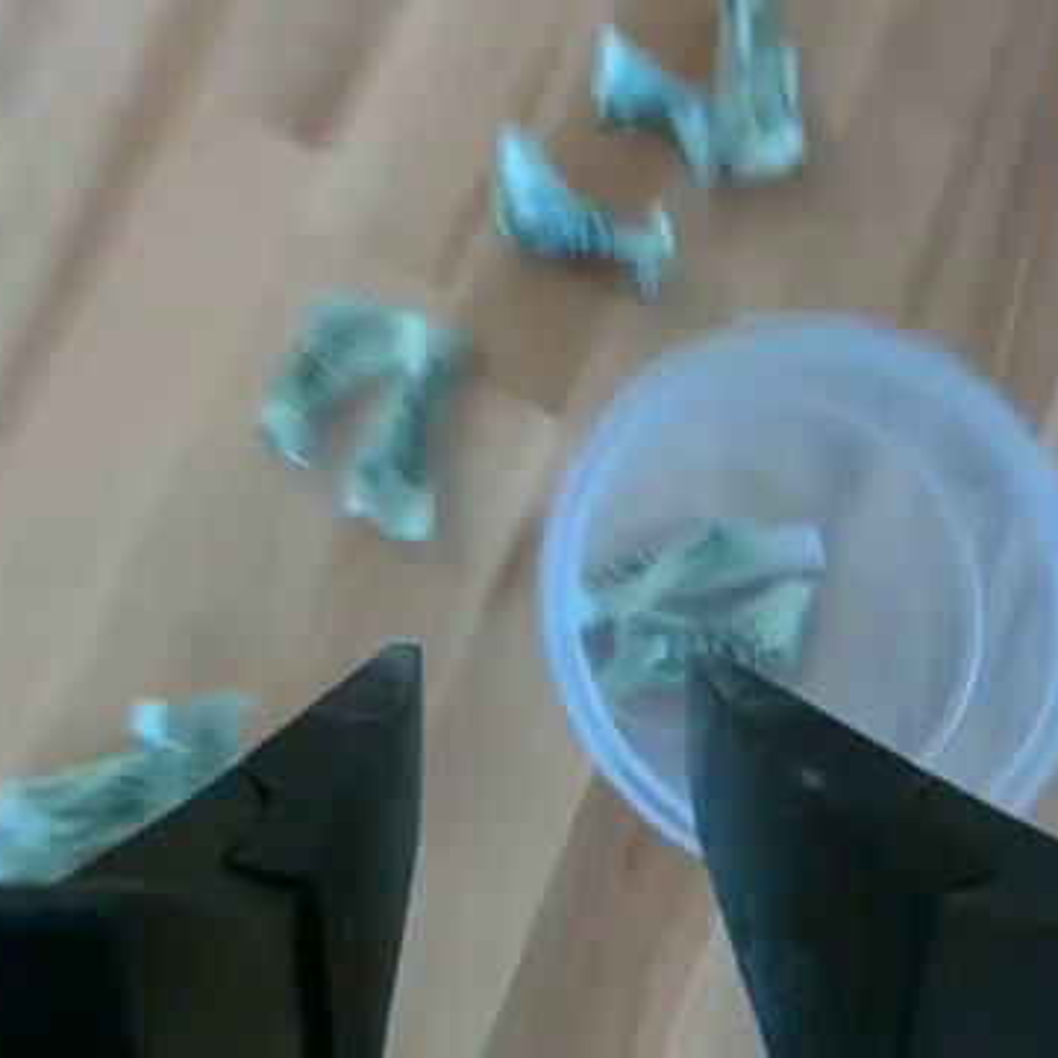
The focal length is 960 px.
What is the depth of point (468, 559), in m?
0.259
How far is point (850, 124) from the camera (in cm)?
28.8
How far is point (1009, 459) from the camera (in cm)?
18.4
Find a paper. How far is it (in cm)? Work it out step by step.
Pixel: (553, 221)
Edges: (498, 176), (669, 267)
Apparent span = √((669 − 498)² + (267 − 176)²) = 194 px
Physical span ≈ 5.5 cm
Depth = focal length × physical span ÷ apparent span = 960 × 5.5 ÷ 194 = 27.2 cm
